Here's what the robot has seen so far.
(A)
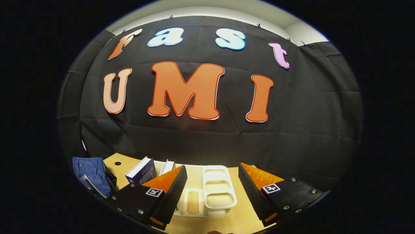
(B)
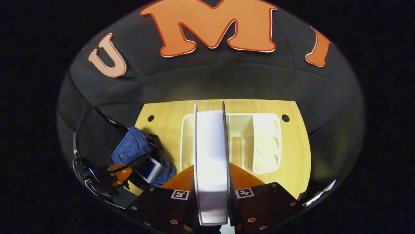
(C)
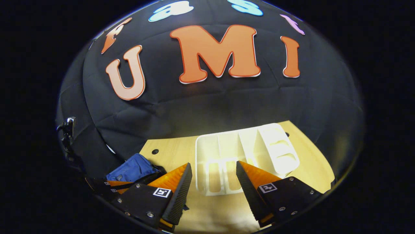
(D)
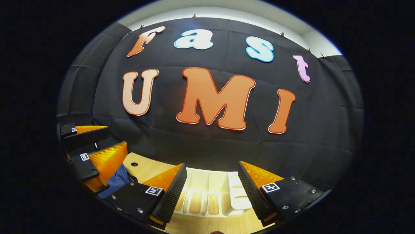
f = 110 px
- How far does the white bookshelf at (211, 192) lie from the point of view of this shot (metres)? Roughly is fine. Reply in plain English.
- The depth of the white bookshelf at (211, 192) is 0.40 meters.
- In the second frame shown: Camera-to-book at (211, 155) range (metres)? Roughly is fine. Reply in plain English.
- The photo places the book at (211, 155) at a depth of 0.11 meters.
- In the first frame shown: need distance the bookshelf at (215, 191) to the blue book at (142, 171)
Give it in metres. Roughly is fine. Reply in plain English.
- Measured point to point, the bookshelf at (215, 191) and the blue book at (142, 171) are 0.24 meters apart.
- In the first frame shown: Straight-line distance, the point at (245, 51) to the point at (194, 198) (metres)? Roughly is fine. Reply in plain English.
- The 3D distance between the point at (245, 51) and the point at (194, 198) comes to 0.88 meters.
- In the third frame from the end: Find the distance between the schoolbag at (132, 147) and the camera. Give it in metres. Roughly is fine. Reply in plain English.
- The distance from the camera to the schoolbag at (132, 147) is 0.41 meters.
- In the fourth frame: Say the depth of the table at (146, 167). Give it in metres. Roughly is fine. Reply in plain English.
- In camera coordinates, the table at (146, 167) has a depth of 0.53 meters.
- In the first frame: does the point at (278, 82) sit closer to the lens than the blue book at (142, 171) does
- no
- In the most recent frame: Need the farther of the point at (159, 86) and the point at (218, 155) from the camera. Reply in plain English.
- Given the point at (159, 86) and the point at (218, 155), the farther one from the lens is the point at (218, 155).
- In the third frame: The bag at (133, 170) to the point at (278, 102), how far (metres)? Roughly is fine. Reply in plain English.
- From the bag at (133, 170) to the point at (278, 102) it is 0.82 meters.
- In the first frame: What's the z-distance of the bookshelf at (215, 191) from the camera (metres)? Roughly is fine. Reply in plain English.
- The photo places the bookshelf at (215, 191) at a depth of 0.26 meters.
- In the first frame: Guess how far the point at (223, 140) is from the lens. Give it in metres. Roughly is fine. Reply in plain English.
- The range from the camera to the point at (223, 140) is 0.53 meters.
